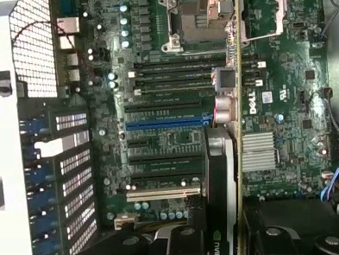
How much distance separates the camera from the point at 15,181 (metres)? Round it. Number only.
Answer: 0.27
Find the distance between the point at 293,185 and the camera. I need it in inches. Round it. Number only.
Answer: 16
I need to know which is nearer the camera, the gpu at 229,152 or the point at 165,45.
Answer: gpu at 229,152
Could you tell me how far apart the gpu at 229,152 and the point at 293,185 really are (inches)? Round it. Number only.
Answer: 12
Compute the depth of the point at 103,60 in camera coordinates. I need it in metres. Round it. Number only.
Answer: 0.40
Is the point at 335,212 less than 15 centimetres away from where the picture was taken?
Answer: No.
